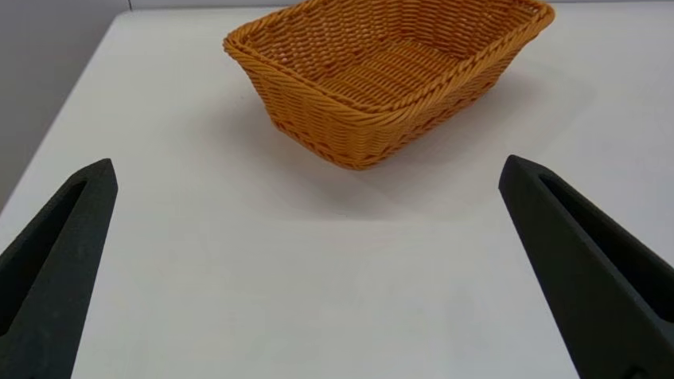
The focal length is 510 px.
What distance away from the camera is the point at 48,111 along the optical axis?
0.751 m

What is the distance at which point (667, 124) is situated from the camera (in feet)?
1.815

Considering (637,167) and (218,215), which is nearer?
(218,215)

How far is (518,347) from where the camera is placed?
1.142 ft

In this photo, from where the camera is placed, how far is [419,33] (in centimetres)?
63.9

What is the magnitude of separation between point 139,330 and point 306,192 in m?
0.179

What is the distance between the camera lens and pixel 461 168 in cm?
48.1

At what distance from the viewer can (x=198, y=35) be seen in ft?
2.105

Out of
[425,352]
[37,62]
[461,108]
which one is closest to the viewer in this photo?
[425,352]

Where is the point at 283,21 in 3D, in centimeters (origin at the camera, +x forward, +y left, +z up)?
(50.9, 5.4, 16.7)

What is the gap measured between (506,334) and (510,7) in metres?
0.352

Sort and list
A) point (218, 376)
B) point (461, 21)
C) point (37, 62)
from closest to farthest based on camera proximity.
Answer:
point (218, 376)
point (461, 21)
point (37, 62)

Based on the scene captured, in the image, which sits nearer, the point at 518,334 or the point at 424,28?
the point at 518,334

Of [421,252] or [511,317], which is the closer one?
[511,317]

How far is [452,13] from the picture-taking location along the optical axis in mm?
601

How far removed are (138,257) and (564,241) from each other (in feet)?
1.105

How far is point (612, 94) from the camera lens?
23.22 inches

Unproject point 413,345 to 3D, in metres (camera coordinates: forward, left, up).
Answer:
(0.341, -0.049, -0.102)

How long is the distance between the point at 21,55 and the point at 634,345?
81.4 centimetres

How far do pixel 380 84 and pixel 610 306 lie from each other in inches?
19.76

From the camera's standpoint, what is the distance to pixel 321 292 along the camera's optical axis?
0.366 metres

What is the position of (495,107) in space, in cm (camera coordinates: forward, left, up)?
(55.9, -16.3, 8.6)

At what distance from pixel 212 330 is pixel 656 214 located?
0.371 meters
